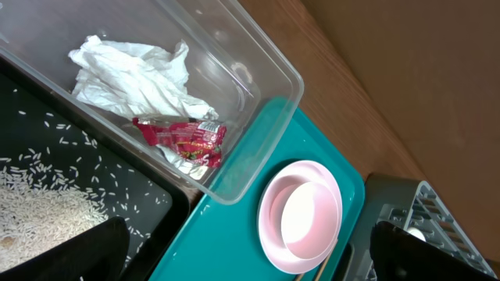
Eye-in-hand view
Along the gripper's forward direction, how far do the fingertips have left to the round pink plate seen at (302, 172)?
30 cm

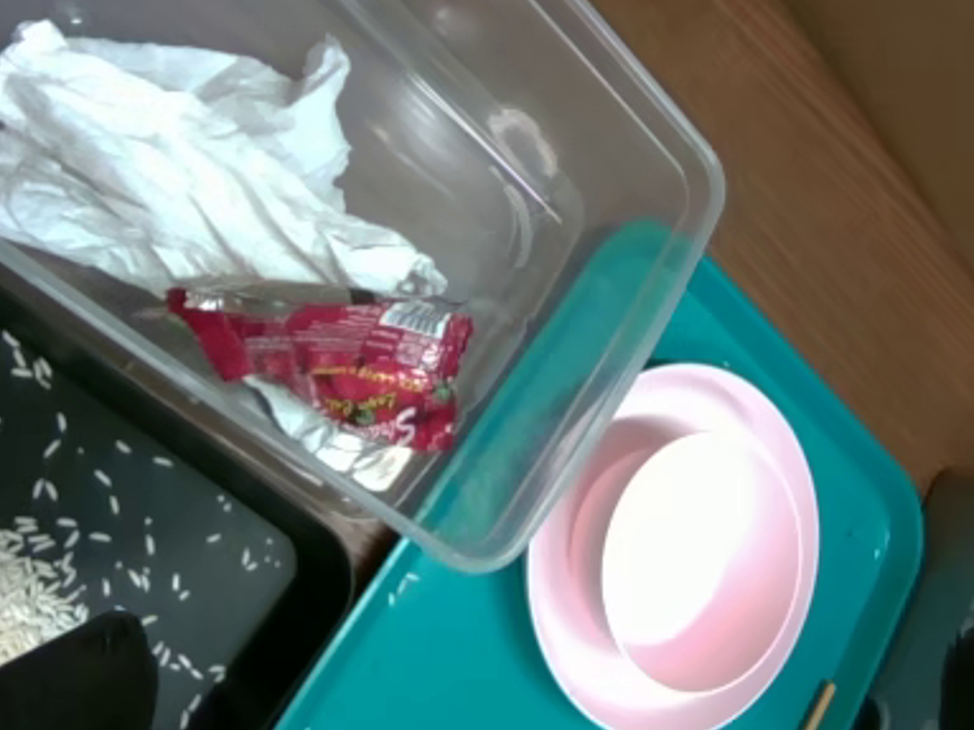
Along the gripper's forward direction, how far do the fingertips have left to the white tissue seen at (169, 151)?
20 cm

